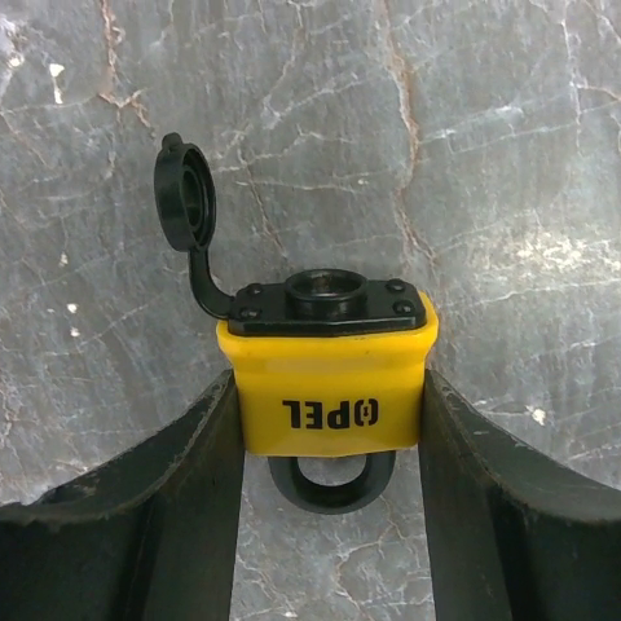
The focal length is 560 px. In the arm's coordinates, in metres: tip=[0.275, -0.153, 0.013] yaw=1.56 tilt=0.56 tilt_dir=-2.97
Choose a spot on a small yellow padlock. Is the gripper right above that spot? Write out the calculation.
Small yellow padlock: pixel (327, 375)
Spot straight below the gripper: (333, 382)
Offset right in the picture ≈ 0.001 m
Offset up in the picture ≈ 0.012 m
Picture right, in the arm's axes = (cos(yaw), sin(yaw)) = (cos(1.56), sin(1.56)) = (0.011, 1.000)
Picture up, in the arm's axes = (-sin(yaw), cos(yaw)) = (-1.000, 0.011)
Move = offset right × picture right + offset up × picture up = 0.001 × (0.011, 1.000) + 0.012 × (-1.000, 0.011) = (-0.012, 0.001) m
Goal = tip + move = (0.275, -0.153) + (-0.012, 0.001) = (0.263, -0.152) m
Distance to move = √((-0.012)² + 0.001²) = 0.012 m
Lined up (within 0.02 m)? 0.012 < 0.02, so yes
